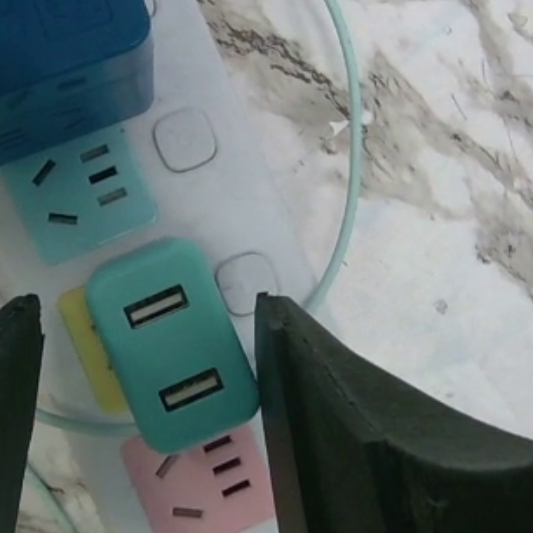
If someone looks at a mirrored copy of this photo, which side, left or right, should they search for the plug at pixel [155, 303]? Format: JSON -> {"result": "right"}
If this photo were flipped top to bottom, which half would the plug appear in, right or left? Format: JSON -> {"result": "left"}
